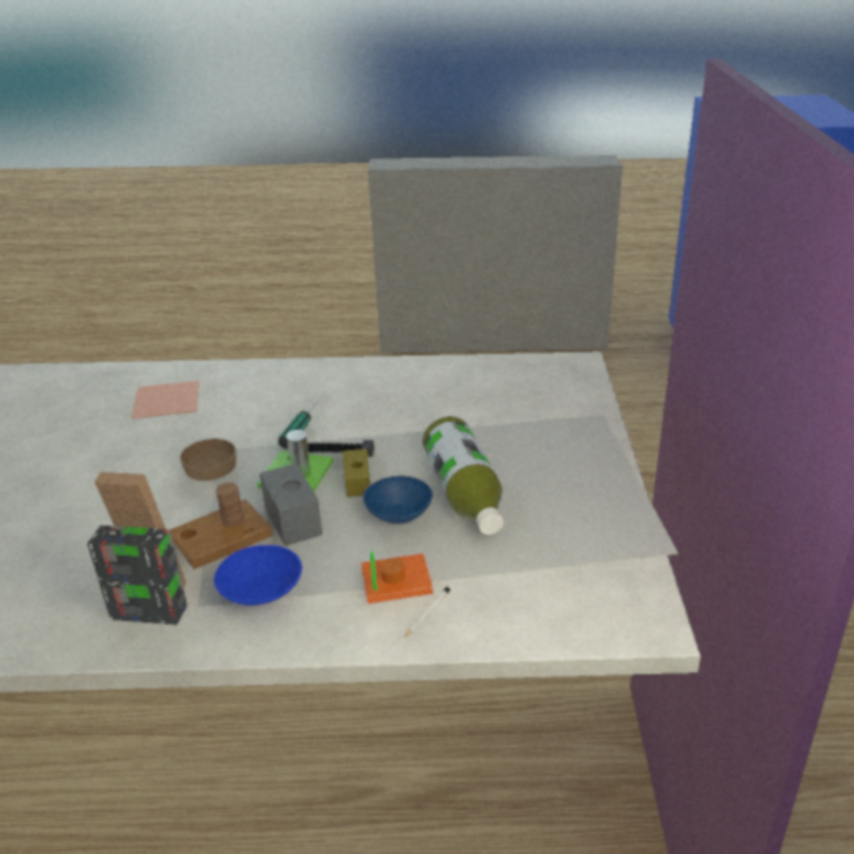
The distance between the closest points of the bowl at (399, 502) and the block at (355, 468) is 1.4 cm.
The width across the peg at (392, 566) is 2.8 cm.
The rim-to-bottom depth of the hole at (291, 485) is 0.5 cm.
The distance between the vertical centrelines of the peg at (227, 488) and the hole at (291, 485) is 7.7 cm.
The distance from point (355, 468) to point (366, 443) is 7.1 cm.
